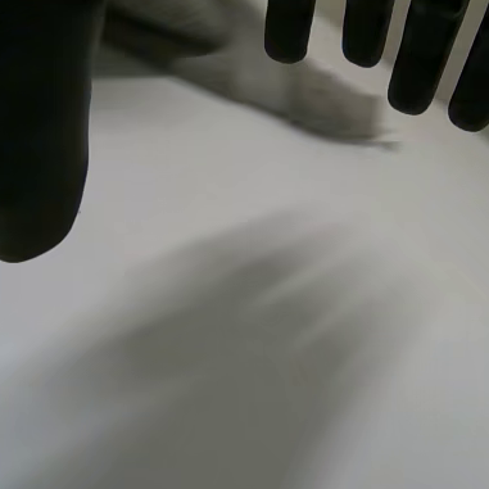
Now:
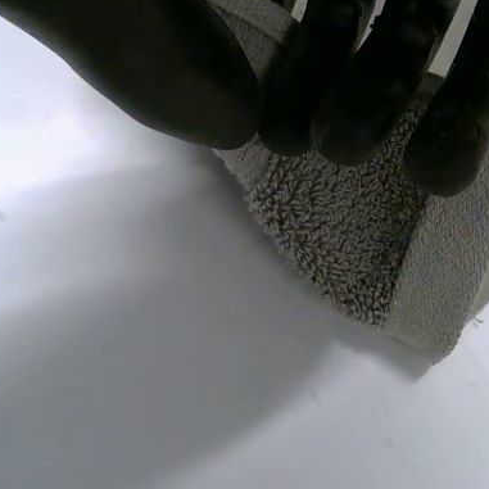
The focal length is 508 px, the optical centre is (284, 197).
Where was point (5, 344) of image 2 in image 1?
out of view
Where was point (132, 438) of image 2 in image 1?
out of view
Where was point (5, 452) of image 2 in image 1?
out of view
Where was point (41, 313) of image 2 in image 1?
out of view
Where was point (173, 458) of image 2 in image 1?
out of view
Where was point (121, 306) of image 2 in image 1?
out of view
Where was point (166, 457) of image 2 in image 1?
out of view
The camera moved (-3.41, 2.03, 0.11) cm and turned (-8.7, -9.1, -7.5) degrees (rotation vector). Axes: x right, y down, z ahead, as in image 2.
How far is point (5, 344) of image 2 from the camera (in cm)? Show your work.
In image 1: out of view, so can't triangulate
Depth by eye ≈ 11.8 cm
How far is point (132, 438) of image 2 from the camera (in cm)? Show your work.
In image 1: out of view, so can't triangulate
Depth by eye ≈ 11.6 cm
